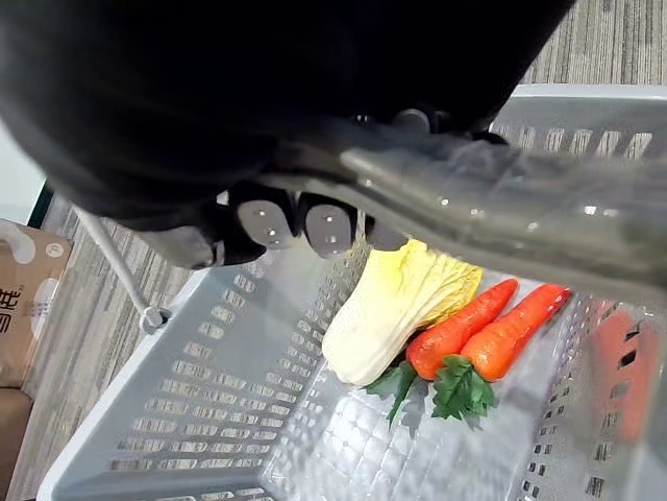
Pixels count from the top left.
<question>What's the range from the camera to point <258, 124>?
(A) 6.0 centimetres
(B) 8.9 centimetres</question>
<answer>A</answer>
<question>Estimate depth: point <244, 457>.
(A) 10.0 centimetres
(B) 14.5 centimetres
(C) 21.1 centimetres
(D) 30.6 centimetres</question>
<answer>D</answer>
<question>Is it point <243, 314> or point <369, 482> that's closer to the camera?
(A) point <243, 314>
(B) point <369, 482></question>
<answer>A</answer>
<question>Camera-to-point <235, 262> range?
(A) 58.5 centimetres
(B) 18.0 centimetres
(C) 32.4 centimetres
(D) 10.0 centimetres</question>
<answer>D</answer>
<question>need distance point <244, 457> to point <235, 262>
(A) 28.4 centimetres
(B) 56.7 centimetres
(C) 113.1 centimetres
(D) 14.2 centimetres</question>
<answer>A</answer>
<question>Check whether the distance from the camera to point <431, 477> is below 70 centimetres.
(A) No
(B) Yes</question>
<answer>B</answer>
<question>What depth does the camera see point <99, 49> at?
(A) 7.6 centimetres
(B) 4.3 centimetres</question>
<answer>B</answer>
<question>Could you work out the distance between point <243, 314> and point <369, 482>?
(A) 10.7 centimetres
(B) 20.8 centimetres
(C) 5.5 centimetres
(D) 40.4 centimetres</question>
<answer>B</answer>
